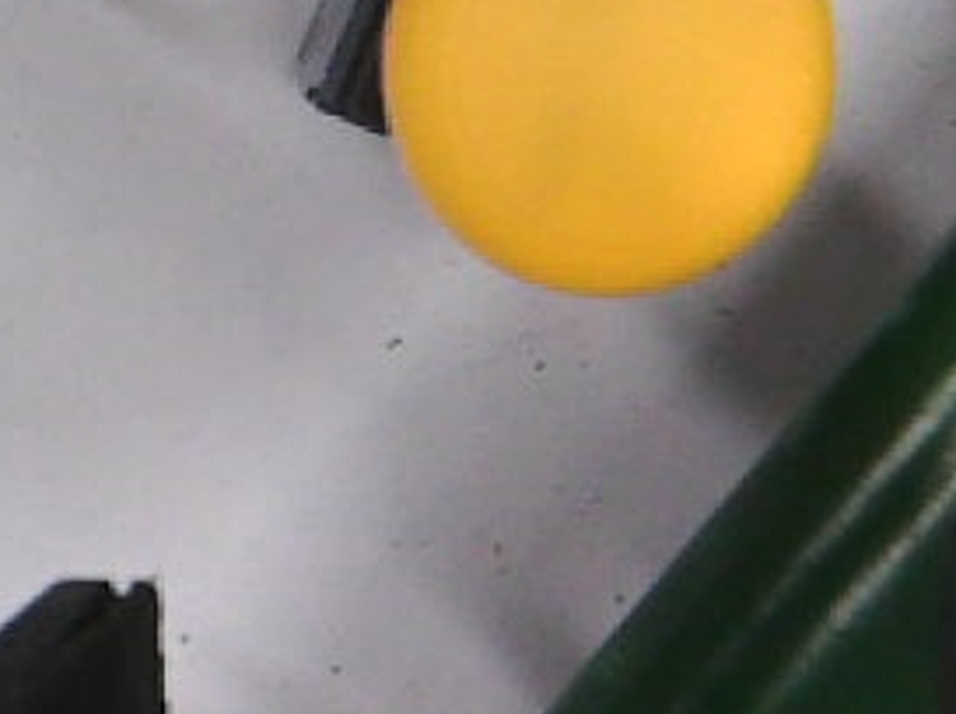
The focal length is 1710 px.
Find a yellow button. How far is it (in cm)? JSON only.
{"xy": [611, 26], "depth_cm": 13.8}
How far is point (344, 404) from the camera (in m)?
0.221
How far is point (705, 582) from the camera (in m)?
0.169
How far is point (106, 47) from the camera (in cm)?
20.3
